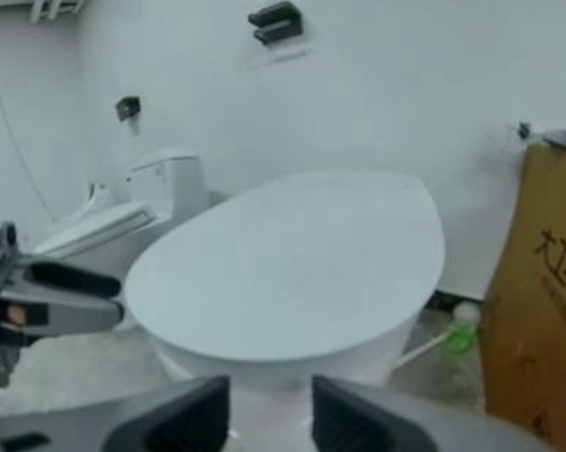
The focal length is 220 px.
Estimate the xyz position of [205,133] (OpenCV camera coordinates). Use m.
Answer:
(-0.385, -0.486, 1.061)

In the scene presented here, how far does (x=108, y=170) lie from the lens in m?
1.742

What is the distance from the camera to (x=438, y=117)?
601 mm

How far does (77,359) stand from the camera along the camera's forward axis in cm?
52.4

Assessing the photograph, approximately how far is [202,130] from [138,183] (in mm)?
415

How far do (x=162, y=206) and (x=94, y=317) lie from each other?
840 millimetres

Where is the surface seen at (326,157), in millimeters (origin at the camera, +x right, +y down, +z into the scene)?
(162, -260, 824)

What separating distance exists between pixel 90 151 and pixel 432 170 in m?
2.744

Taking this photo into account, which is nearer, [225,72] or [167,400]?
[167,400]

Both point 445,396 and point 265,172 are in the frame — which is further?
point 265,172

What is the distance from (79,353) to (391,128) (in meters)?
1.432

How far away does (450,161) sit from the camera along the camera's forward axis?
2.040ft

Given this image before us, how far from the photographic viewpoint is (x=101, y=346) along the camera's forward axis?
1.983 ft

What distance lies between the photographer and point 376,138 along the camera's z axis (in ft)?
2.356

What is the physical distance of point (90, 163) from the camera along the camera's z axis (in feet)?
5.796

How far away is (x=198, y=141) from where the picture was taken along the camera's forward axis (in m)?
1.101

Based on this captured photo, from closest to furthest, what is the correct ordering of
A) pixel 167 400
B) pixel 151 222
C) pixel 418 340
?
pixel 167 400, pixel 418 340, pixel 151 222

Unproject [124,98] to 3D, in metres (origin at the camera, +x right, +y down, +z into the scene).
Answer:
(-1.009, -0.902, 1.178)

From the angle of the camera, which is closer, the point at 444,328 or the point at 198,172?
the point at 444,328

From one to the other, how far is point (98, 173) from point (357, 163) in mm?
2444

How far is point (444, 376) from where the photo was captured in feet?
1.536

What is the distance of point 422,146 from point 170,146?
1267 mm

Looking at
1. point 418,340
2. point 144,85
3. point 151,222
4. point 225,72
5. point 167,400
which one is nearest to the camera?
point 167,400
